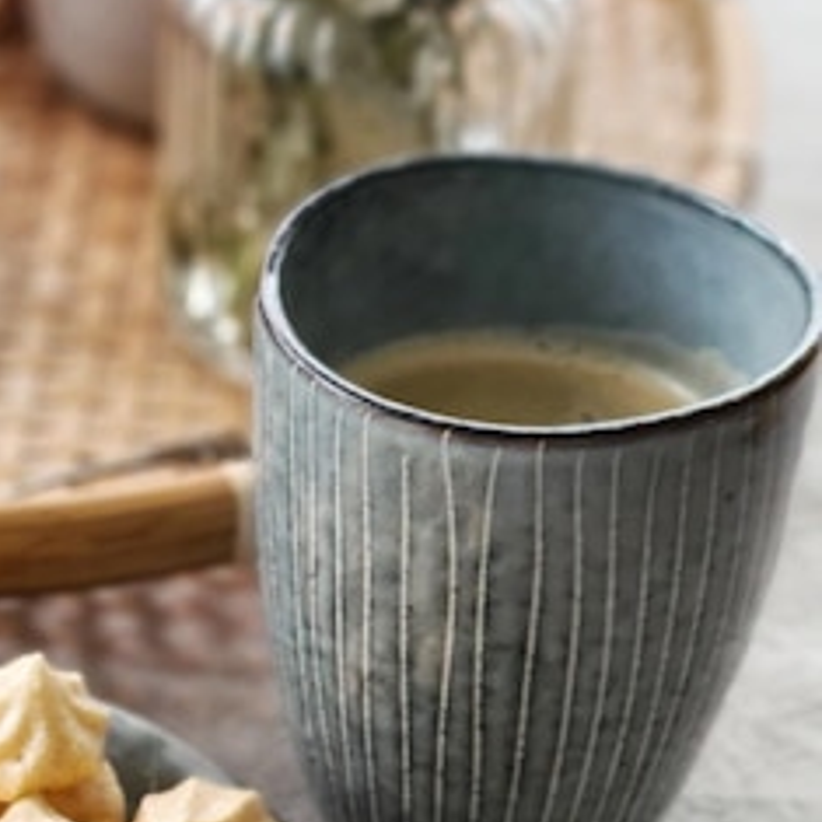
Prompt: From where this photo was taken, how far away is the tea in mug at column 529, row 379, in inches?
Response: 30.4

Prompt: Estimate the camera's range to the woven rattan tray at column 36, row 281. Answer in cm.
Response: 91.3

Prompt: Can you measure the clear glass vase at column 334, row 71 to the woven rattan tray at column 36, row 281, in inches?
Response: 3.5

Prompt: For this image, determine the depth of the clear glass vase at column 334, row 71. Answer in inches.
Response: 33.6

